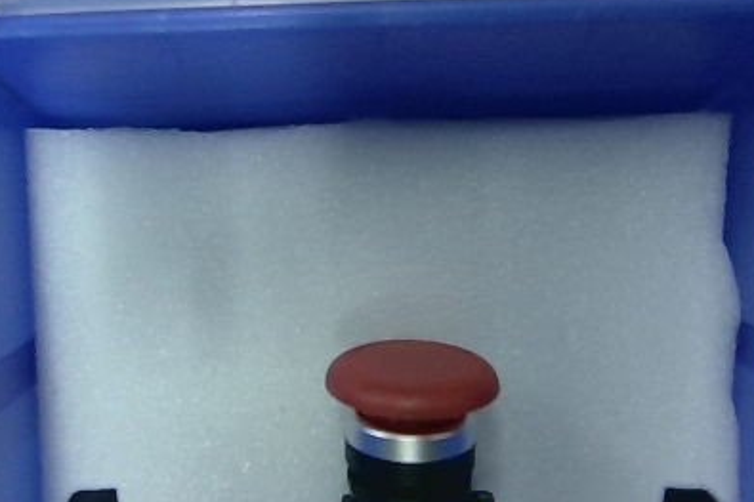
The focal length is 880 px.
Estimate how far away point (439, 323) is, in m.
0.223
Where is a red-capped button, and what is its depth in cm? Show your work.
Position in the image: (407, 384)
Opposite edges: (327, 387), (499, 387)
Size in the image = 499 − 327 = 172 px
Real size ≈ 3.9 cm
Depth = focal length × real size / size in the image = 880 × 3.9 / 172 = 20.0 cm
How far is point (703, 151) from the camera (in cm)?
22.2
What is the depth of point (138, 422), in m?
0.225
